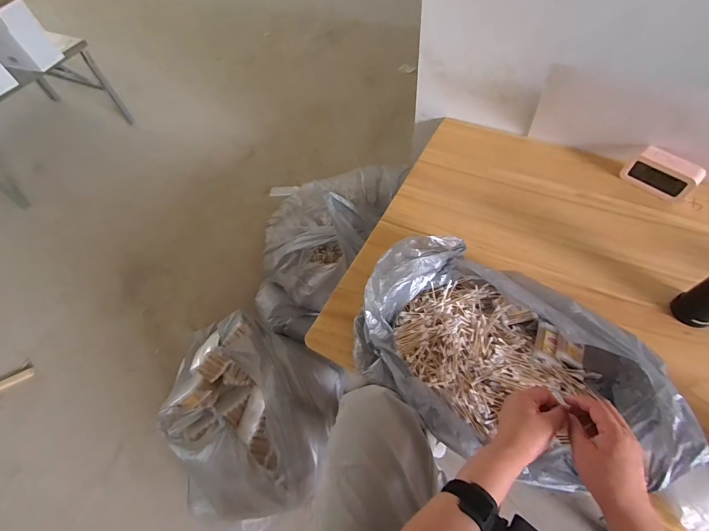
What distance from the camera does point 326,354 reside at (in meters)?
0.707

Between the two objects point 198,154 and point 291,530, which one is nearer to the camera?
point 291,530

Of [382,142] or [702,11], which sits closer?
[702,11]

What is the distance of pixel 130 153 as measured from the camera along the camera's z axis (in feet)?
6.173

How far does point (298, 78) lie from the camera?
2.094 meters

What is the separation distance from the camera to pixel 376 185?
4.535 ft

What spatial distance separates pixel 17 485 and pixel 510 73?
1828 mm

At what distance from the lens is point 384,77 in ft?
6.780

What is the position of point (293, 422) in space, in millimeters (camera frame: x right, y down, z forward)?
(-151, 389, 889)

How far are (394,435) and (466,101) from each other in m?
0.888

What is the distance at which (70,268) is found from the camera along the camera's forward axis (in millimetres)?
1396

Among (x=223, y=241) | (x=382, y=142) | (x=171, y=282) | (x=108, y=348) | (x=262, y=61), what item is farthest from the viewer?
(x=262, y=61)

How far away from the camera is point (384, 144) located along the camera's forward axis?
1.852 metres

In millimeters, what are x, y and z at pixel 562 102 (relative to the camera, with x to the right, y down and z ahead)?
(598, -470, 1032)

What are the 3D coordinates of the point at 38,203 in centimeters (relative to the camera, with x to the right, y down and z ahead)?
(-152.5, -30.2, 172.8)

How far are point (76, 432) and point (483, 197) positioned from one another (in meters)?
1.419

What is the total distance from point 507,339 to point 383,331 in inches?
9.26

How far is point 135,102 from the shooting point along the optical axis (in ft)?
6.510

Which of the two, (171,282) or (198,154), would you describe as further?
(198,154)

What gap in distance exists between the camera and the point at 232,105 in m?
1.982

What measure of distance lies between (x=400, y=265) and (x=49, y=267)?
1.477 metres

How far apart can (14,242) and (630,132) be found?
227.7cm

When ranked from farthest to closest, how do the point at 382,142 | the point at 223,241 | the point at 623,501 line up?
1. the point at 382,142
2. the point at 223,241
3. the point at 623,501
